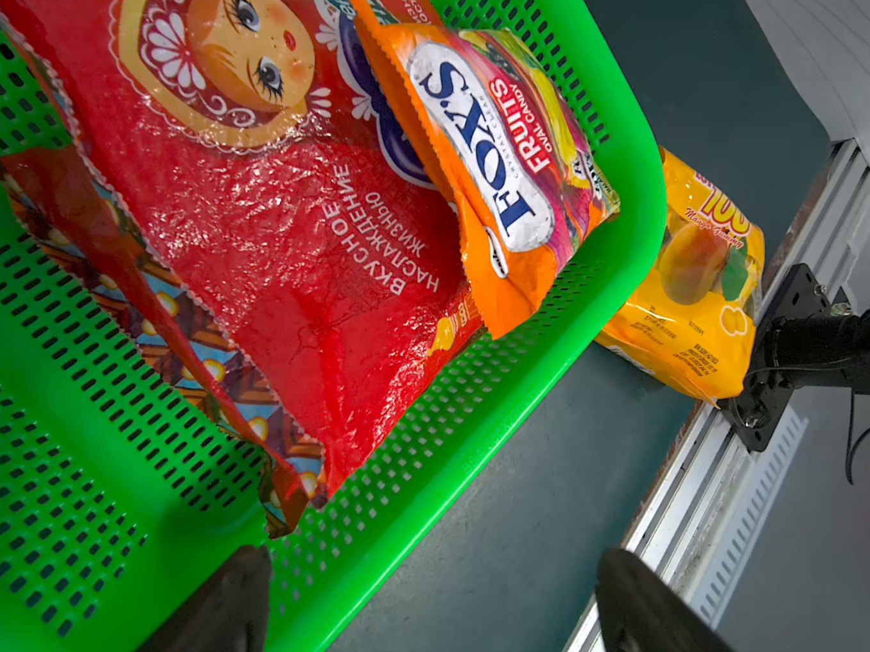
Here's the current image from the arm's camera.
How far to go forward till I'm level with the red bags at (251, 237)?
10.7 centimeters
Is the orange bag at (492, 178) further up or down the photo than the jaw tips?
Up
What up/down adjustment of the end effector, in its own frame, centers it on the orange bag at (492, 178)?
5.8 centimeters up
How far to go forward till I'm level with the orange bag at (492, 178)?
14.0 centimeters
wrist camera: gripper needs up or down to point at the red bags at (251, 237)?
Up
